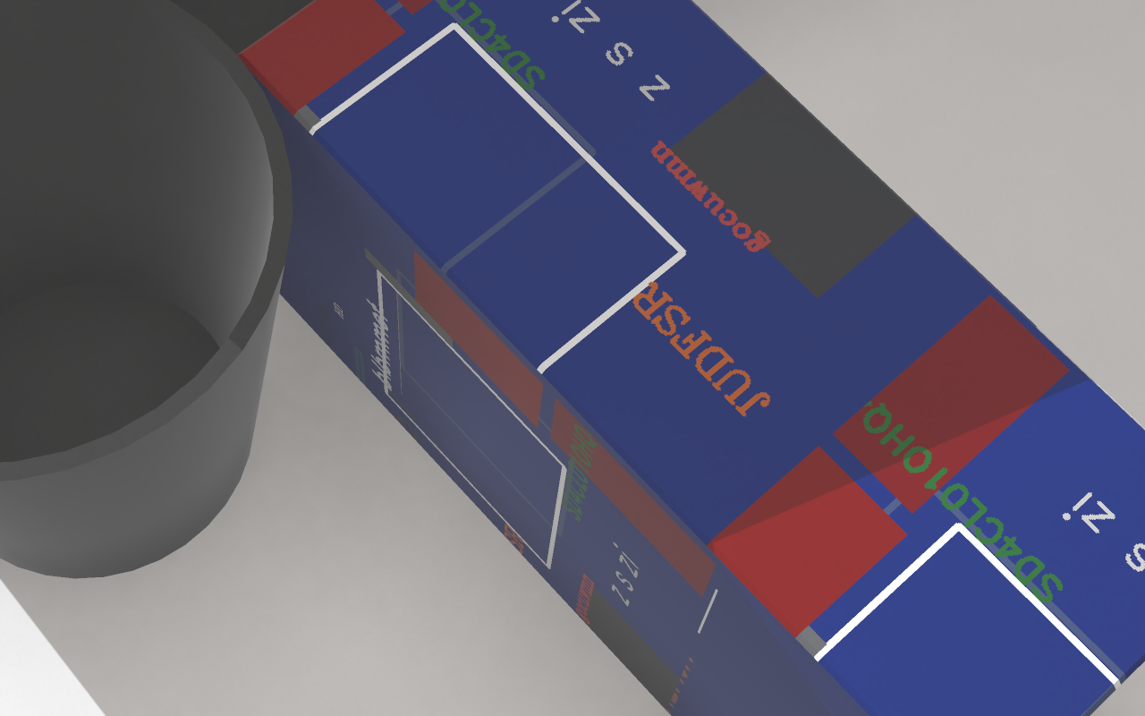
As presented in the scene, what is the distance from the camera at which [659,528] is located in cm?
32.1

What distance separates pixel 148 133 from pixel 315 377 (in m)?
0.068

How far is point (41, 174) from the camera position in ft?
1.258

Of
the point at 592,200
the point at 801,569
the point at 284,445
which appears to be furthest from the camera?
the point at 284,445

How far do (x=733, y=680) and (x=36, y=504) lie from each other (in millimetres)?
117

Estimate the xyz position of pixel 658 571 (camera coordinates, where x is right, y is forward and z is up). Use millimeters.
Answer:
(14, 336, -35)

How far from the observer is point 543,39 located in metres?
0.341

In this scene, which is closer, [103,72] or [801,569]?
[801,569]

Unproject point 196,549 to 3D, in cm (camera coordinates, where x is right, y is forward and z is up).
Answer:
(-7.3, 39.9, -3.7)

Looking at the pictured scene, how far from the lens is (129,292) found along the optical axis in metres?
0.415

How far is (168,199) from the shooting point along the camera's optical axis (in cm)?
38.3

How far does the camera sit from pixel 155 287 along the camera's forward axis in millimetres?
413

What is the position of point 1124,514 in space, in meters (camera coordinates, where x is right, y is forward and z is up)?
(0.084, 0.314, -0.024)

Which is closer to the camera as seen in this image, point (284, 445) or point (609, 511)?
point (609, 511)

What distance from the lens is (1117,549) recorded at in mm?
312

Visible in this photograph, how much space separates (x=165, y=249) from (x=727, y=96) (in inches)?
4.84

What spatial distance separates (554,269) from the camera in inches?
12.77

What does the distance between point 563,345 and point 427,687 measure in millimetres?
100

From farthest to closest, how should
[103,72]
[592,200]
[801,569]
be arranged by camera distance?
[103,72]
[592,200]
[801,569]

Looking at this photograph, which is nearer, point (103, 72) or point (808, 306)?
point (808, 306)

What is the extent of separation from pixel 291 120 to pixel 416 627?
0.360 feet

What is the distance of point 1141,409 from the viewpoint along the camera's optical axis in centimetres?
42.2
